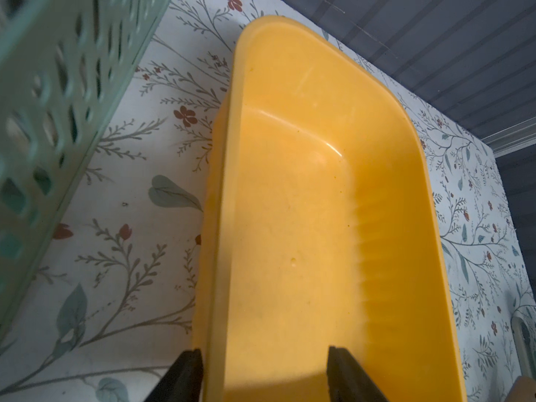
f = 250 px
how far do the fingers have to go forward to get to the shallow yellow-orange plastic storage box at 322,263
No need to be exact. Estimated 10 cm.
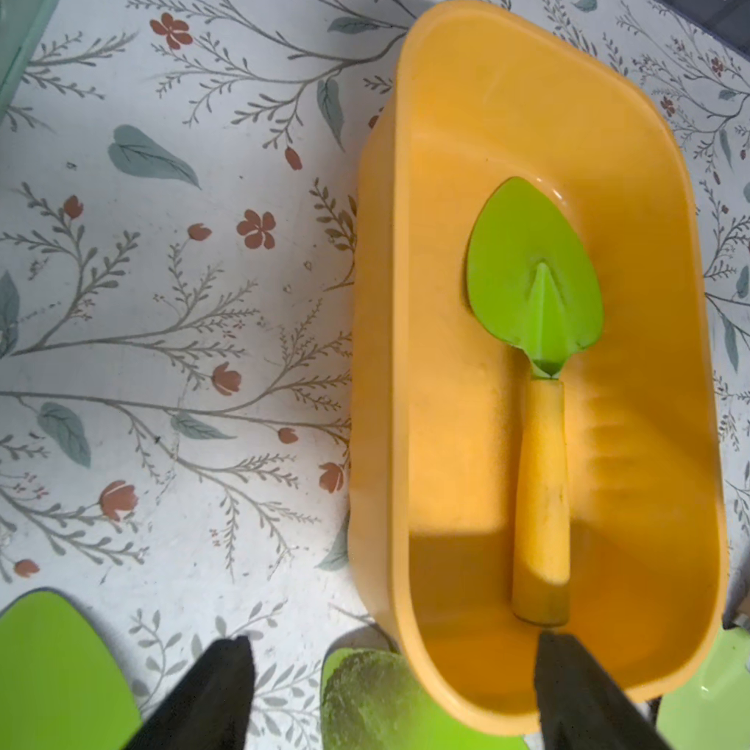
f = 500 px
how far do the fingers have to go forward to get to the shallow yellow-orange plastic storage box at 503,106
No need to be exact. Estimated 21 cm.
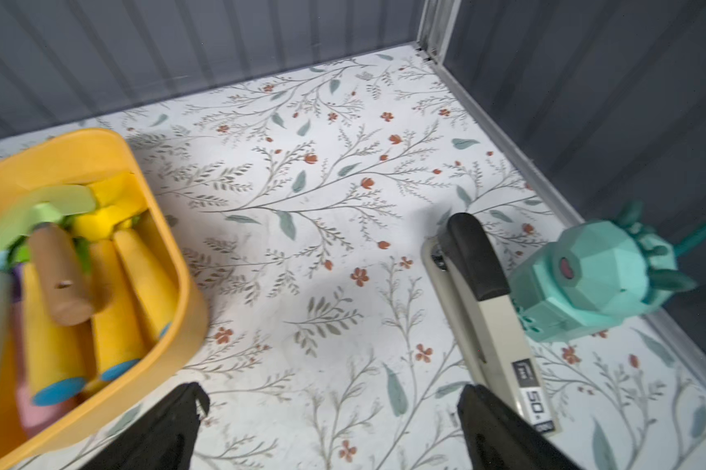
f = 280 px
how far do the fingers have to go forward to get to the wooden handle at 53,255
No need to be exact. Estimated 10 cm.
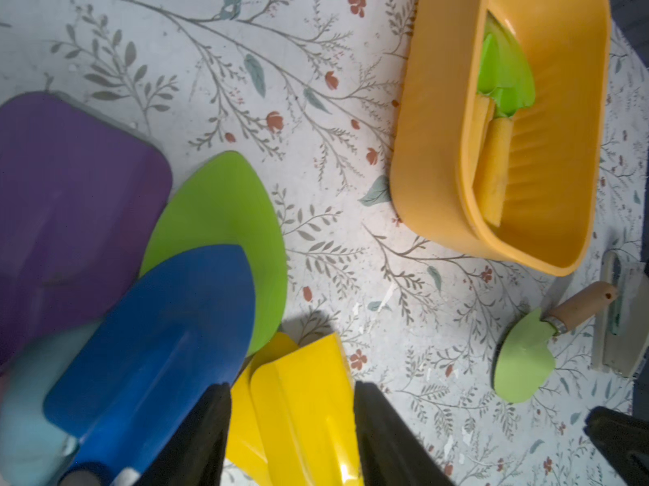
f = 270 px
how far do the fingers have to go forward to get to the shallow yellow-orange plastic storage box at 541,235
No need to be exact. Estimated 14 cm.
